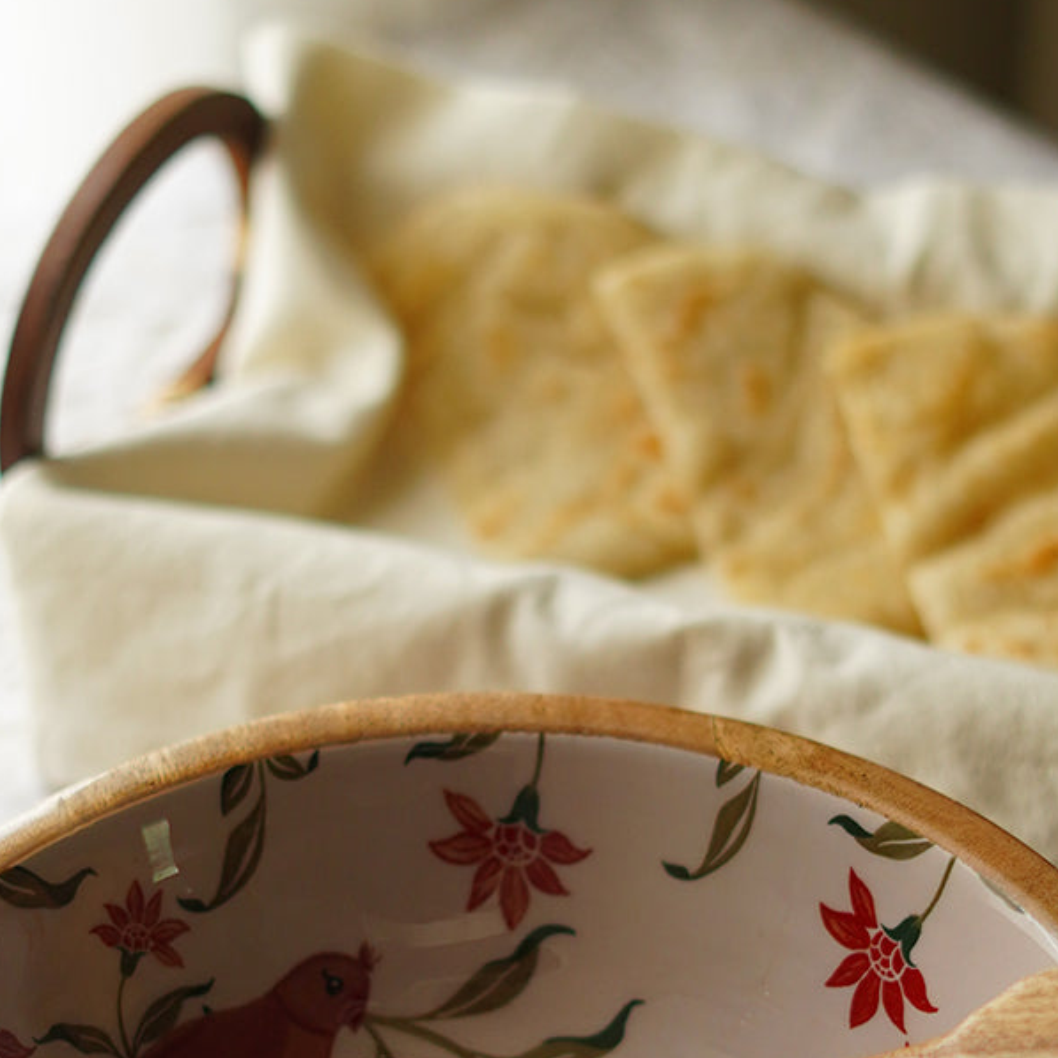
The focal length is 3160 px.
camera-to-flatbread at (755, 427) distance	0.782 m
